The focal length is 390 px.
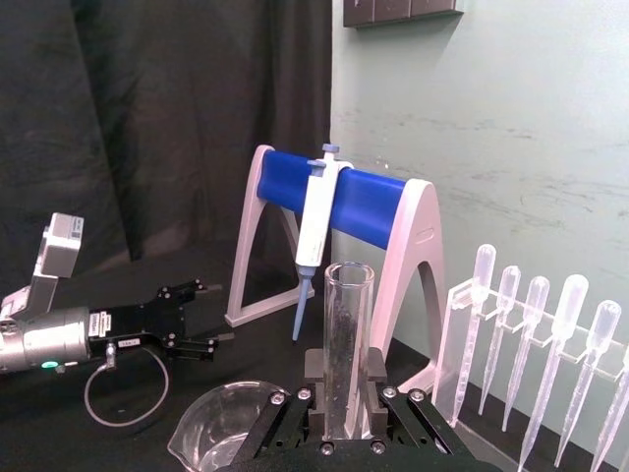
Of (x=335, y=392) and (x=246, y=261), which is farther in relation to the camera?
(x=246, y=261)

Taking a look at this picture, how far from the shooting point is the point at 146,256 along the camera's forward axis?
0.854m

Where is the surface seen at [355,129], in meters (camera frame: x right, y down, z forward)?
(0.100, -0.259, 0.932)

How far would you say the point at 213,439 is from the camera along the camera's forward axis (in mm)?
328

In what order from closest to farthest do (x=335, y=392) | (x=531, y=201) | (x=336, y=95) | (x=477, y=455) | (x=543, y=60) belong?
(x=335, y=392)
(x=477, y=455)
(x=543, y=60)
(x=531, y=201)
(x=336, y=95)

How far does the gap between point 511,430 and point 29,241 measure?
2.704ft

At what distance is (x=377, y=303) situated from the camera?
1.264 feet

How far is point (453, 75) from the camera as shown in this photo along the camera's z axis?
709mm

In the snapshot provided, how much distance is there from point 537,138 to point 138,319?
0.651 metres

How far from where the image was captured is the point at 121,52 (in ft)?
2.270

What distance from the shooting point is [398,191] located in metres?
0.374

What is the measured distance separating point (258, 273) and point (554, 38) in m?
0.634

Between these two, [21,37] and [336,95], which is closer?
[21,37]

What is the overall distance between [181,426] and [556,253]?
650 millimetres

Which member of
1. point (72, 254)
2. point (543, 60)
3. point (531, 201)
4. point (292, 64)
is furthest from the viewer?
point (292, 64)

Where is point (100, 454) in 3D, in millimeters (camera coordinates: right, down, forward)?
(-224, 230, 403)

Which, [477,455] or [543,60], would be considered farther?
[543,60]

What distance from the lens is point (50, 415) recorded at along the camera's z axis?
0.450 m

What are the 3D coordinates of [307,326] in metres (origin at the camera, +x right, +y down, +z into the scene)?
(-0.011, 0.145, 0.623)

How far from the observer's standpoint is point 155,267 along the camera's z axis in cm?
80.4

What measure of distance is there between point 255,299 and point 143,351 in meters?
0.207

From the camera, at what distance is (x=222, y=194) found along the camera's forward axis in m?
0.900

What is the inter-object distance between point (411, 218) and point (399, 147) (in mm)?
537
